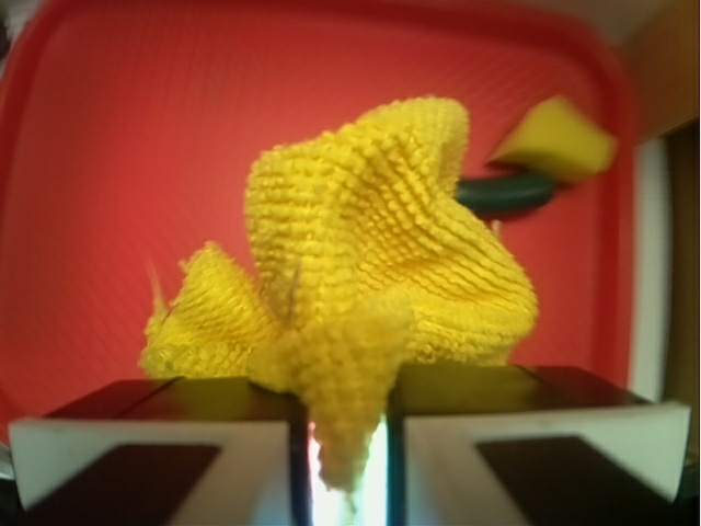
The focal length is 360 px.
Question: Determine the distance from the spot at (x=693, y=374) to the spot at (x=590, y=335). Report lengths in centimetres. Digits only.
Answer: 8.1

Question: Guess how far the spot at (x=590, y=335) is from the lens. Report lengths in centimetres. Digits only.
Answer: 21.8

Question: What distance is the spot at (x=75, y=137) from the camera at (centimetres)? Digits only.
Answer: 21.4

